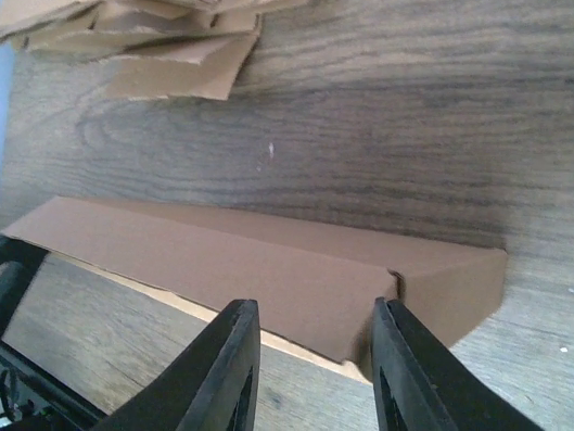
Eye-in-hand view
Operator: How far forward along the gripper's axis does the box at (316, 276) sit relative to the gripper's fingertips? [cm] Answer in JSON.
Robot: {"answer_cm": 2.4}
